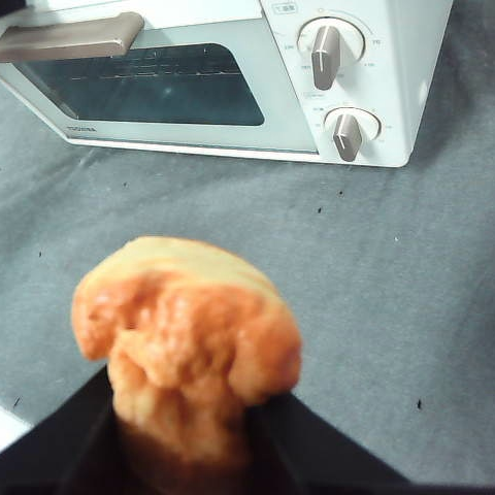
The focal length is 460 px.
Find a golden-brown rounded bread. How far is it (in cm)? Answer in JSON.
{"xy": [187, 334], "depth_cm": 7.8}
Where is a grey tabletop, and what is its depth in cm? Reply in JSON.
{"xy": [419, 299], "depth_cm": 32.5}
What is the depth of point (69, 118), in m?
0.495
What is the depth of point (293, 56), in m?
0.274
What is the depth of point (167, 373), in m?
0.078
